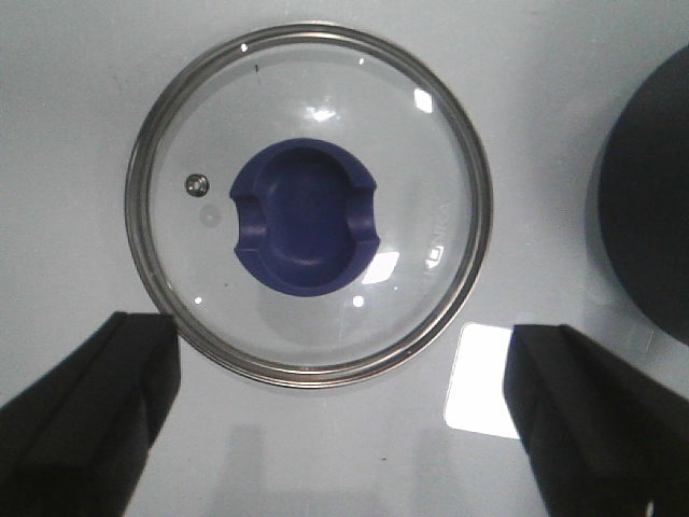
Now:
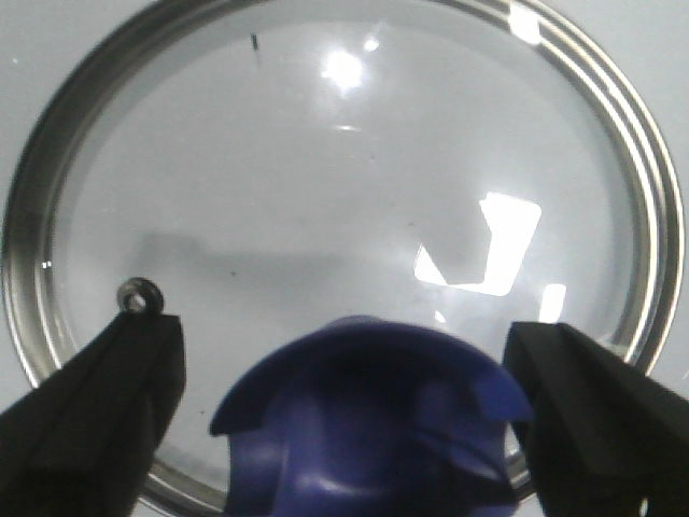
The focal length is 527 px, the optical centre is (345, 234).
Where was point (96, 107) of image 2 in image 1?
[182, 105]
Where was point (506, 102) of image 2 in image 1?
[385, 95]
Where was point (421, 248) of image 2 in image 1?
hidden
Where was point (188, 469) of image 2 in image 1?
[218, 334]
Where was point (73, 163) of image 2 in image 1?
[168, 134]
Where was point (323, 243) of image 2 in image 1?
hidden
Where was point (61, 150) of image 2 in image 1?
[163, 127]
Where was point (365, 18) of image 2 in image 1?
[309, 58]
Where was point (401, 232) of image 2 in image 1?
hidden
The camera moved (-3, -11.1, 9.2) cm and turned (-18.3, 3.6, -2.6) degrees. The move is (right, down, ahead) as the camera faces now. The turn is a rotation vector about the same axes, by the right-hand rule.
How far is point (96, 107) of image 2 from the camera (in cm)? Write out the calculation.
Match in image 1: (182, 105)
Lens distortion: small
With the camera's turn undone = (182, 105) rotated by (18.3, -3.6, 2.6) degrees = (128, -112)
Disparity in y = -112 - 107 = -219 px
Pixels from centre = -112 - 234 = -346 px
Depth = (focal length · move down - pixels from centre · move ahead) / disparity = (527 · (-11.1) - (-346) · 9.2) / (-219) = (-5849.7 - (-3183.2)) / (-219) = -2666.5 / (-219) = 12.2 cm
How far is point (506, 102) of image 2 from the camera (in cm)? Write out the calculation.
Match in image 1: (385, 95)
Lens distortion: small
With the camera's turn undone = (385, 95) rotated by (18.3, -3.6, 2.6) degrees = (367, -107)
Disparity in y = -107 - 102 = -209 px
Pixels from centre = -107 - 234 = -341 px
Depth = (focal length · move down - pixels from centre · move ahead) / disparity = (527 · (-11.1) - (-341) · 9.2) / (-209) = (-5849.7 - (-3137.2)) / (-209) = -2712.5 / (-209) = 13.0 cm
